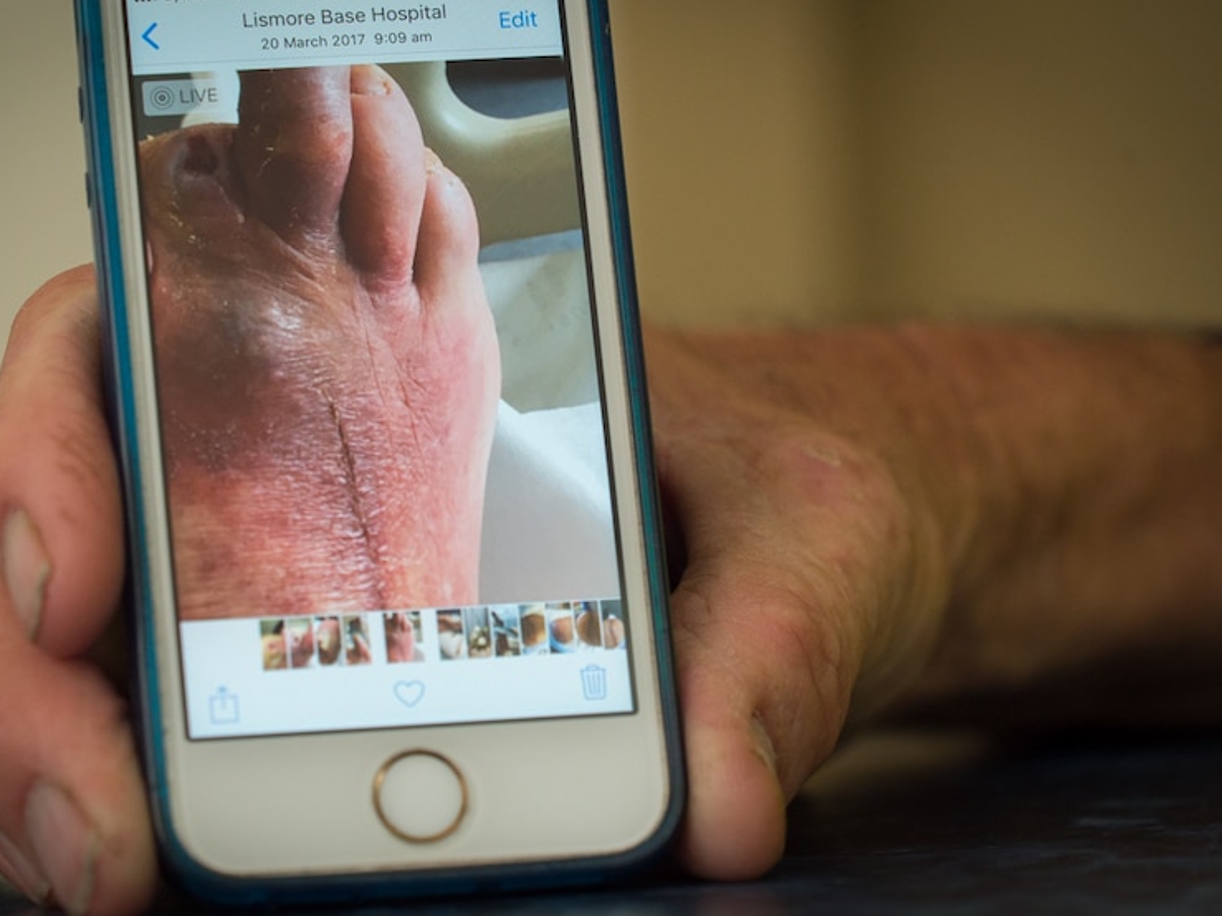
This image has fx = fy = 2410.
how far away is the home button from the camera in this shot
That's 0.265 m.
The home button: how wide?
Best guess: 0.011 m.
